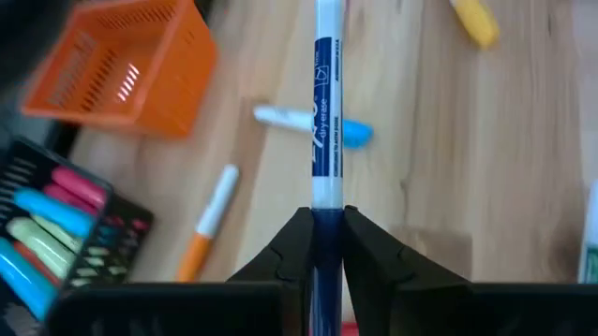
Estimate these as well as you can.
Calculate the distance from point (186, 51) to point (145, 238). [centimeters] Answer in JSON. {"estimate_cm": 14.4}
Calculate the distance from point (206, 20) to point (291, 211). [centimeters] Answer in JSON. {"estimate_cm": 21.2}
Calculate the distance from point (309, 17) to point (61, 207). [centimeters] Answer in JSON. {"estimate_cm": 24.1}
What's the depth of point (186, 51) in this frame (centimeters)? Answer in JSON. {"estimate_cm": 22.5}
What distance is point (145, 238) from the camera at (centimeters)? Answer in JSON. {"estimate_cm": 23.0}
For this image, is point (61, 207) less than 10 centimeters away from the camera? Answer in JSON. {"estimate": false}
